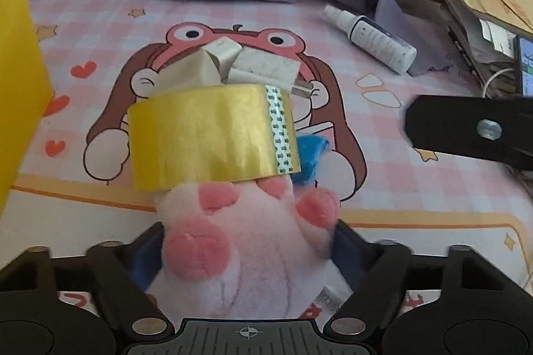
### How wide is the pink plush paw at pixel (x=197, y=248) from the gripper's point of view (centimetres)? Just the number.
2.3

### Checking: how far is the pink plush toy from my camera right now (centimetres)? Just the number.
11.4

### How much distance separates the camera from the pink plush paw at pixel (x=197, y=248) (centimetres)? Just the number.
10.6

